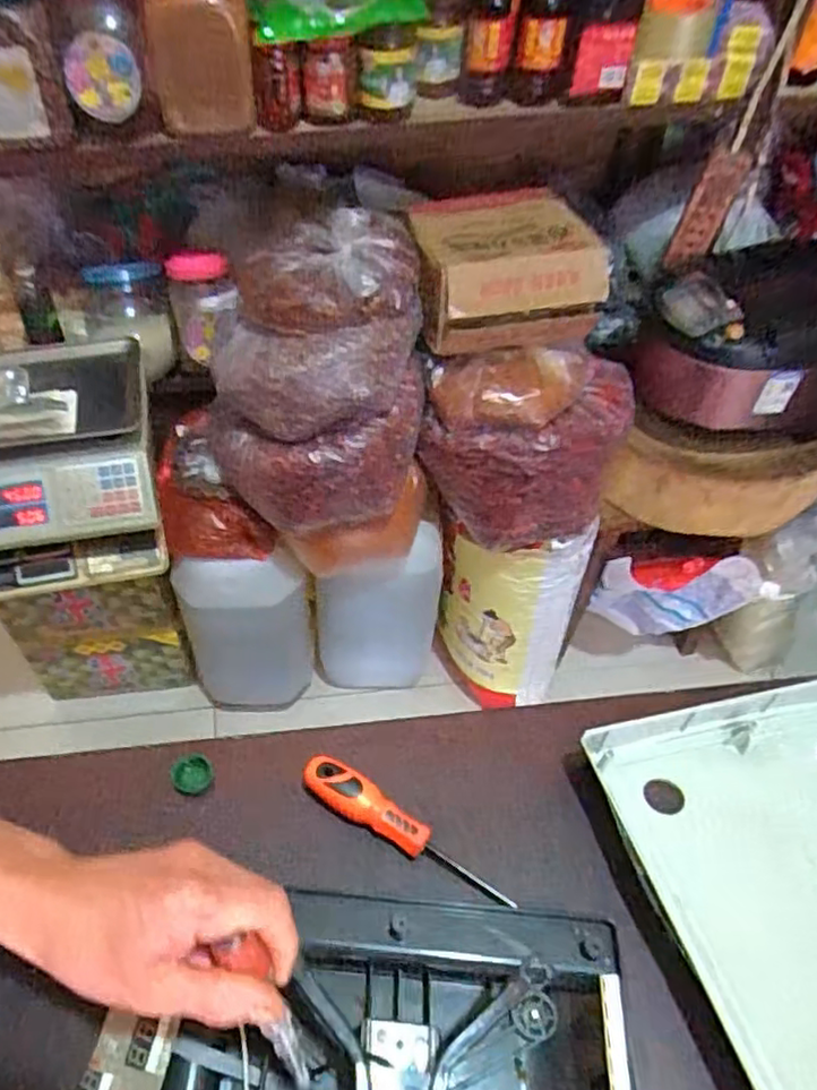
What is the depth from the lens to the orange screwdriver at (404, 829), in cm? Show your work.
Edges: (310, 758), (514, 910)
Real span parallel to the image plane ≈ 19.0 cm
Apparent span = √((514 - 310)² + (910 - 758)²) = 254 px
Focal length ≈ 720 px
Depth = focal length × real span / apparent span = 720 × 19.0 / 254 = 53.9 cm
